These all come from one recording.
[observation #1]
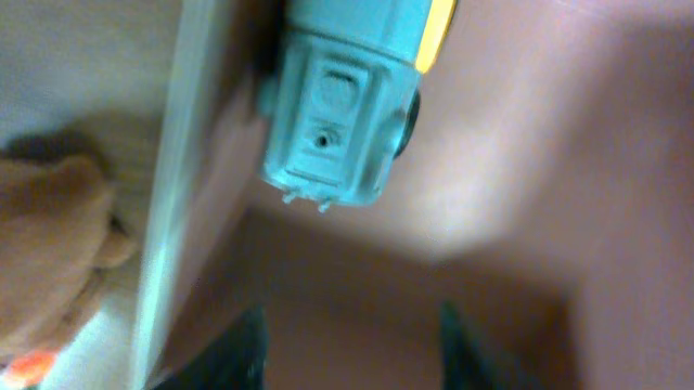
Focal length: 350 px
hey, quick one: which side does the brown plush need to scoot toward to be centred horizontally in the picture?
right

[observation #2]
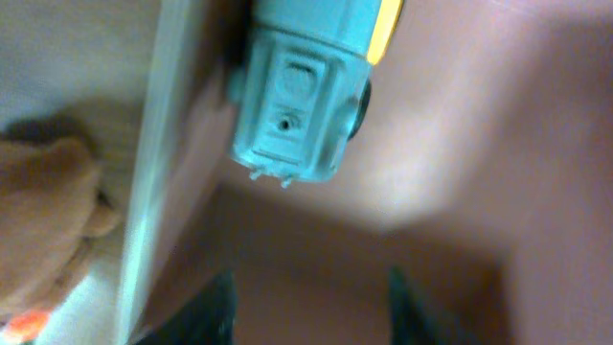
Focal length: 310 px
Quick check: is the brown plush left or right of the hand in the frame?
left

